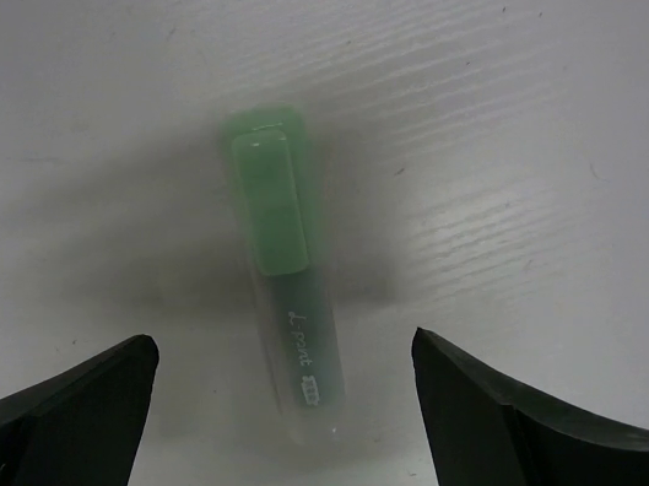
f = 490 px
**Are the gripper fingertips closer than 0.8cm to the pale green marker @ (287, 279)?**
Nope

